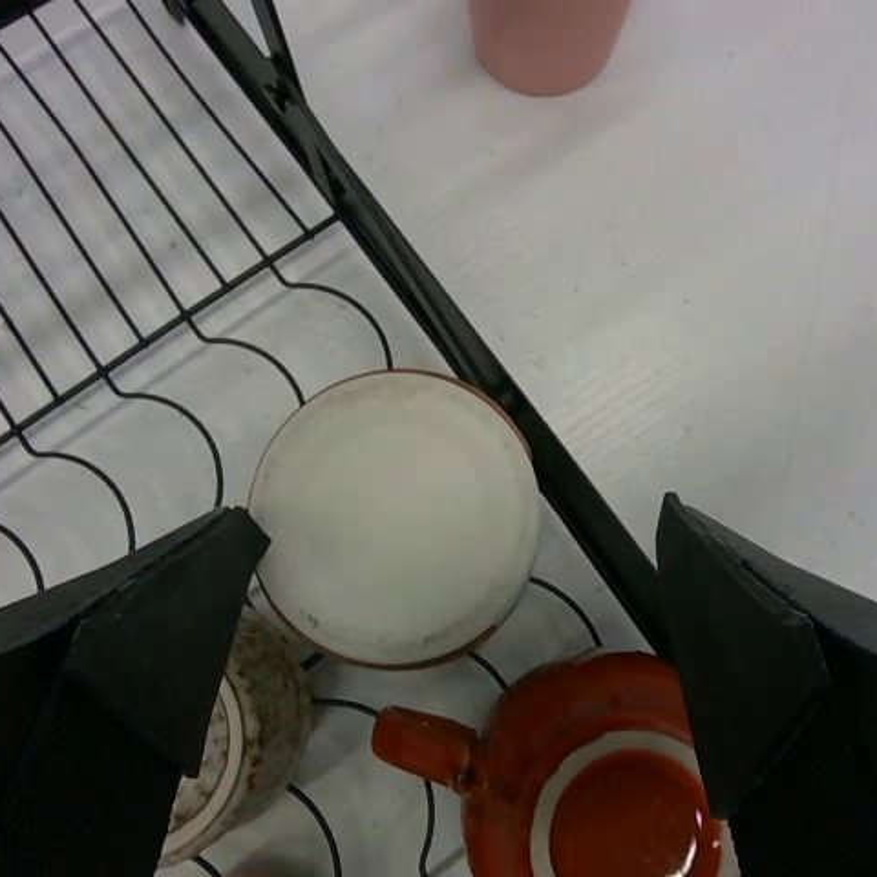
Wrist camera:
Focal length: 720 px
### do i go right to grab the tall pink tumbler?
yep

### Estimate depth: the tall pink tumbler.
26.1 centimeters

